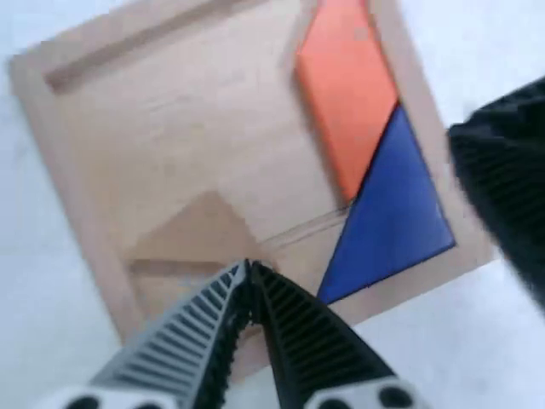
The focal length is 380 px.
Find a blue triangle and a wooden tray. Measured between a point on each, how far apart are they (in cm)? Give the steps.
Blue triangle: at (396, 227), depth ~ 12.9 cm
Wooden tray: at (162, 102), depth ~ 13.1 cm
Offset across the image ~ 9.0 cm
Depth offset = 13.1 - 12.9 = 0.2 cm
Total distance = sqrt(offset across the image**2 + depth offset**2) = sqrt(9.0**2 + 0.2**2) = 9.0 cm
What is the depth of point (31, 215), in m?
0.131
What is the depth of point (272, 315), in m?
0.096
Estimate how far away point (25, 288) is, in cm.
13.1
